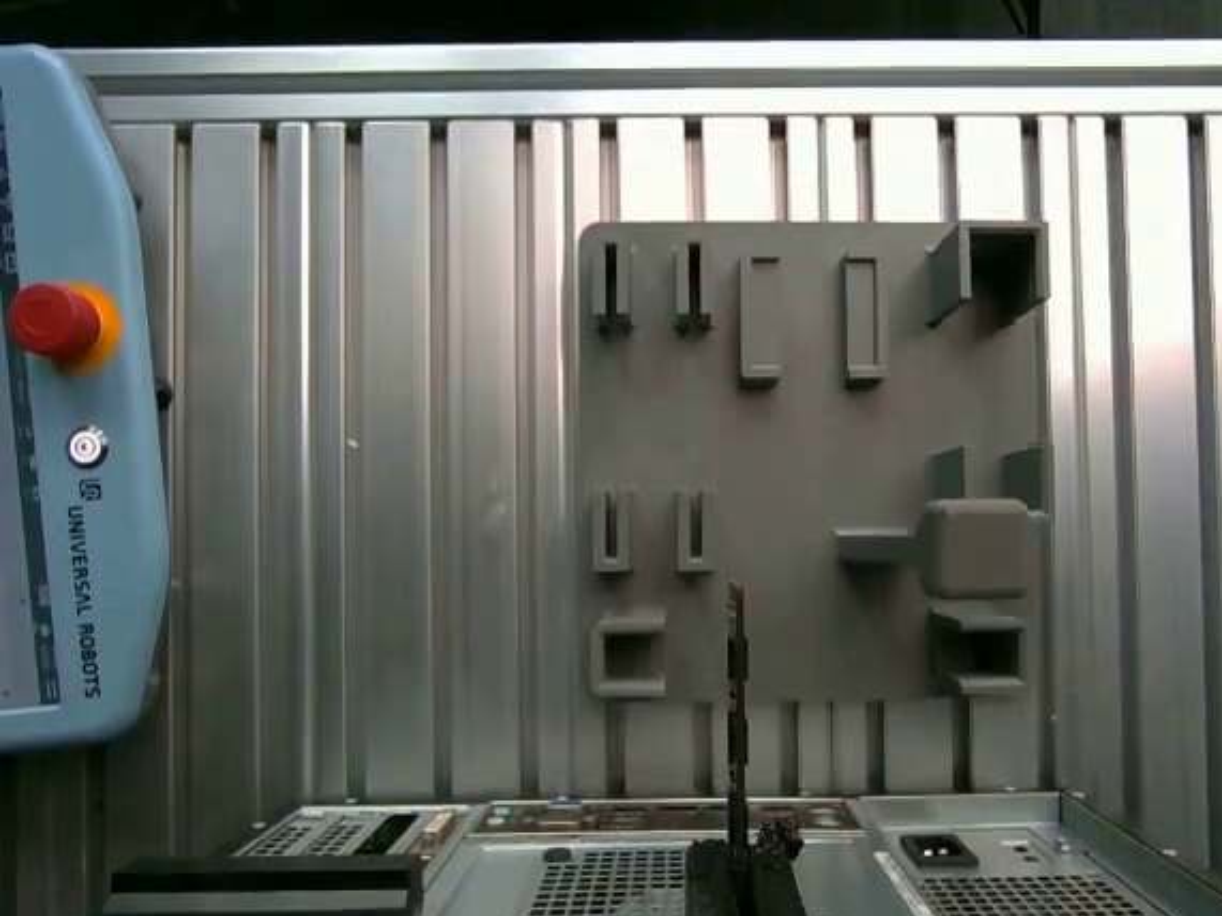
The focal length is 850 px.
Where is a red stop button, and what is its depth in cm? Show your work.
Location: (54, 322)
Edge pixels: (43, 356), (66, 287)
Apparent span = √((66 - 43)² + (356 - 287)²) = 73 px
True span ≈ 2.8 cm
Distance from the camera = focal length · true span / apparent span = 850 · 2.8 / 73 = 32.6 cm
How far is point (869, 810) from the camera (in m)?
0.37
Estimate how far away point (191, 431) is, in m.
0.38
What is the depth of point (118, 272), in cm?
34.4
